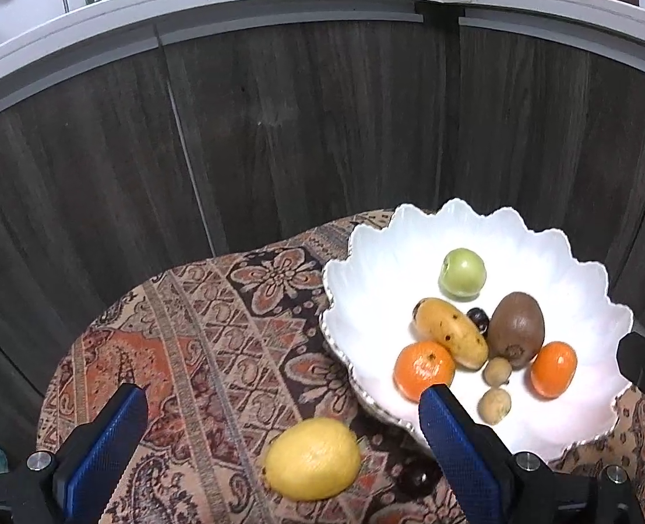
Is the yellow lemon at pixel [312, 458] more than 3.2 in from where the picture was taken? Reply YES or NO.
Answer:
YES
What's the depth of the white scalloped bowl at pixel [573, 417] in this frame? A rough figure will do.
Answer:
8 in
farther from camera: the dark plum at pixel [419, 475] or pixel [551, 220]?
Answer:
pixel [551, 220]
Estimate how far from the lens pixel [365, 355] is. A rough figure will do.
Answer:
11 in
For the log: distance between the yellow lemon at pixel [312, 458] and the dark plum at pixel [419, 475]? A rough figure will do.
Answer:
4 in
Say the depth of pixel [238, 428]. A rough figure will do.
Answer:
10 in
